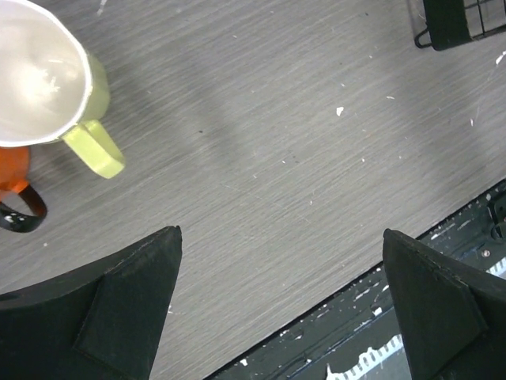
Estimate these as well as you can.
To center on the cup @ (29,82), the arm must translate left.
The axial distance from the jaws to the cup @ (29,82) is 16.5 centimetres.
